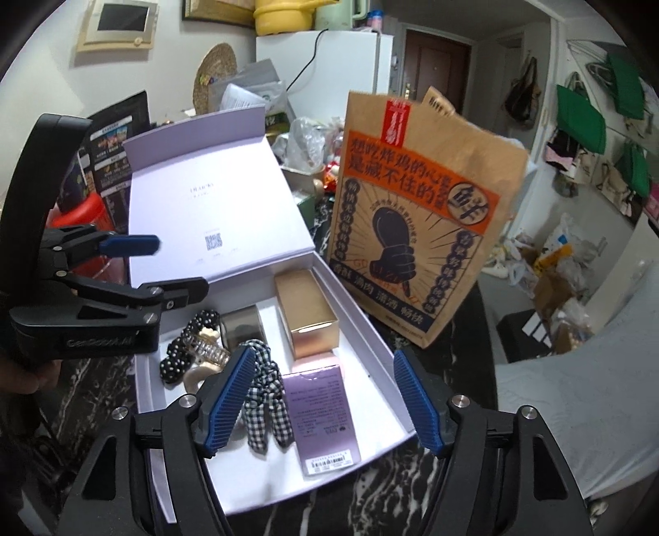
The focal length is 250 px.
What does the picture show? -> A black gripper with blue pads reaches over an open lilac box of small items on a dark marbled surface, beside a printed brown paper bag.
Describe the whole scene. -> An open lilac box holding hair accessories and small cartons sits on a dark marbled surface, with a brown paper bag with an orange and black print next to it. Black gripper parts with blue pads are in the foreground. Behind are a white appliance with things on top, a brown door, and green and other bags hanging on the right.
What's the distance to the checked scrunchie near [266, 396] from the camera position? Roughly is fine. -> around 18 cm
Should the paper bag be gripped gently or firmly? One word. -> Gently
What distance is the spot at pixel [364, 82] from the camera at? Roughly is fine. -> around 69 cm
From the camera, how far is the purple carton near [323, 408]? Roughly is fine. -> around 19 cm
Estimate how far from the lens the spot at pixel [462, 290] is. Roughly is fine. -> around 20 cm
